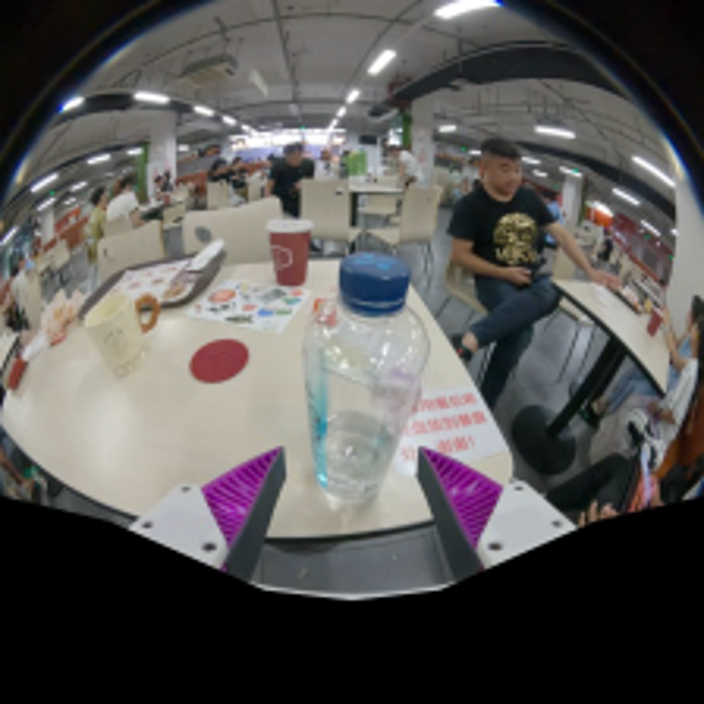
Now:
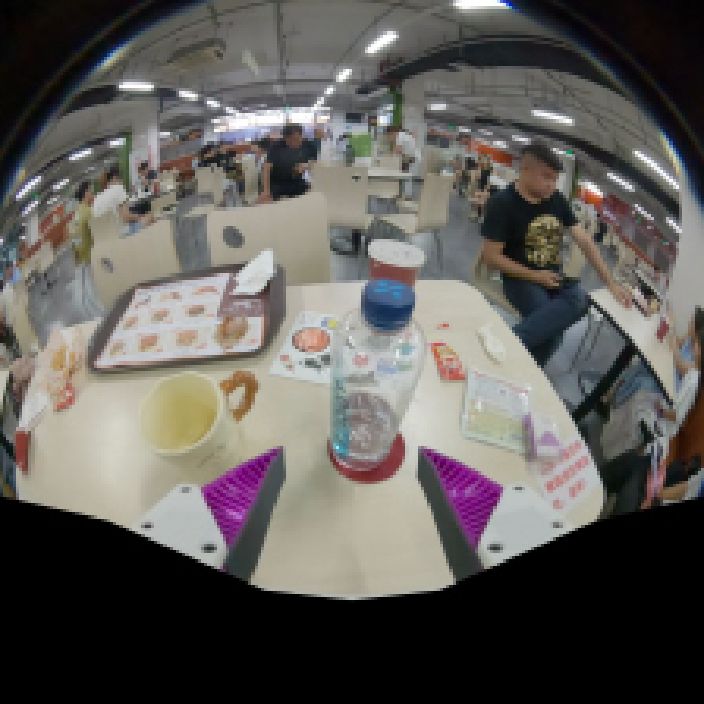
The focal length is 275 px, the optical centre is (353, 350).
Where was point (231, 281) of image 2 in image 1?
[189, 262]
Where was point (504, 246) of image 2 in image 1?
[472, 245]
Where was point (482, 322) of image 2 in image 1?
hidden
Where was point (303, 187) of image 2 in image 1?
[298, 203]
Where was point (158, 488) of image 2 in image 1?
[91, 379]
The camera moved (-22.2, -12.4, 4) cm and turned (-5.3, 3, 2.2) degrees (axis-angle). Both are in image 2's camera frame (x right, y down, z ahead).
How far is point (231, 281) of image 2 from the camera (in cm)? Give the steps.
In image 1: (189, 262)
Lens distortion: too large to triangulate
Depth by eye ≈ 52.9 cm
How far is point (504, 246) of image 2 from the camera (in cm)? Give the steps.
In image 1: (472, 245)
Lens distortion: too large to triangulate
Depth by eye ≈ 107.1 cm
